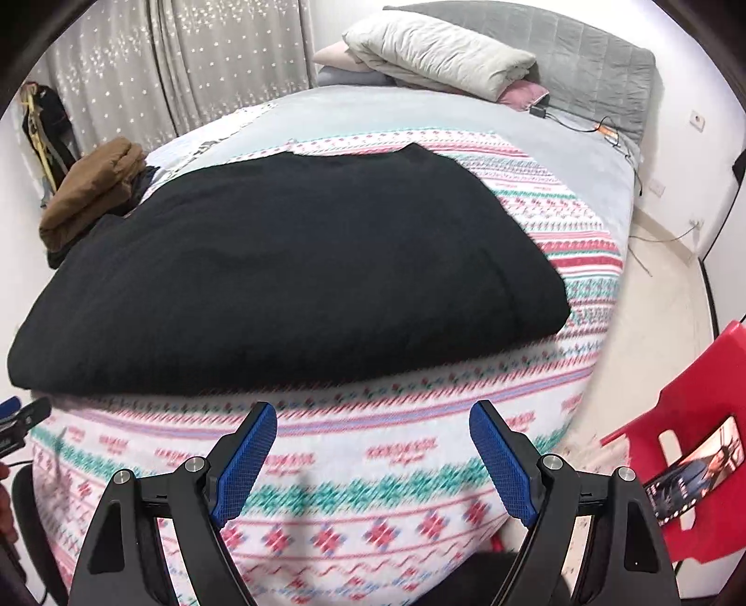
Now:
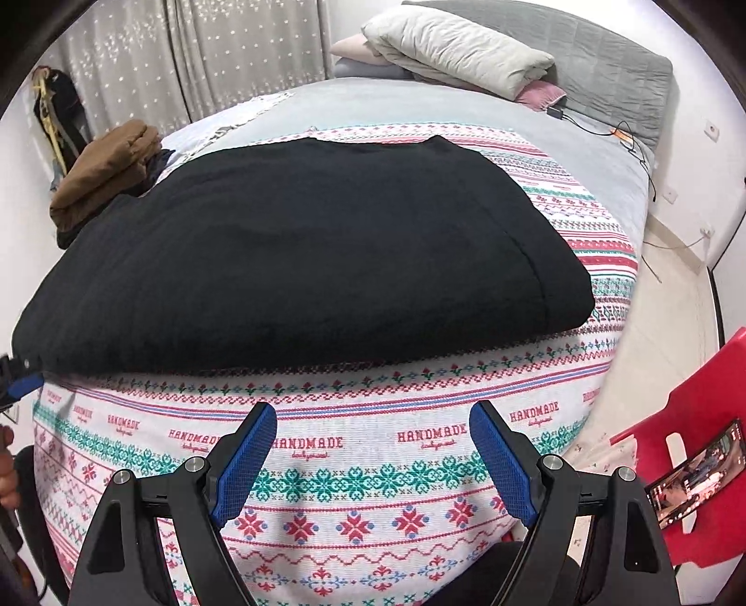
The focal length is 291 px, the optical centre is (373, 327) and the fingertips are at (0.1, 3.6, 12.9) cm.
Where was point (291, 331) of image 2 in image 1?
[265, 351]
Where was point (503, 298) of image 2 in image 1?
[474, 311]
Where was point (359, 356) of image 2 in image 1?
[329, 374]
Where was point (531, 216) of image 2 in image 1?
[503, 225]
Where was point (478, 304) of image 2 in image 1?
[448, 318]
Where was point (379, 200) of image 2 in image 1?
[351, 215]
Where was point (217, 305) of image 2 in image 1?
[195, 328]
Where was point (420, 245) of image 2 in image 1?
[391, 260]
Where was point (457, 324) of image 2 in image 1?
[427, 339]
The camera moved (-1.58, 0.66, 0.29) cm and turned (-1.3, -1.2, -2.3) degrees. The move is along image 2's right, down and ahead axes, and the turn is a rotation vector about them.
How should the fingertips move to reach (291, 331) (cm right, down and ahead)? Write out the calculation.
In image 1: (265, 351)
Lens distortion: too large to triangulate
Depth by eye ≈ 15.9 cm
Right of the camera = (x - centre x) × depth / focal length = (291 - 373) × 15.9 / 291 = -4.5 cm
Down from the camera = (y - centre y) × depth / focal length = (331 - 327) × 15.9 / 291 = 0.2 cm
Offset = (right, down, depth) - fingertips = (-4.5, 0.2, 15.9) - (0.1, 3.6, 12.9) = (-4.6, -3.4, 3.0) cm
Between the fingers? no
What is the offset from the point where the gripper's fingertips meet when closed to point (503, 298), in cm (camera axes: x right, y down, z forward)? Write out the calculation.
In image 1: (474, 311)
Lens distortion: too large to triangulate
Depth by eye ≈ 16.1 cm
Right of the camera ≈ 7.8 cm
Down from the camera ≈ -1.7 cm
Offset = (right, down, depth) - fingertips = (7.8, -1.7, 16.1) - (0.1, 3.6, 12.9) = (7.7, -5.3, 3.2) cm
Between the fingers? no
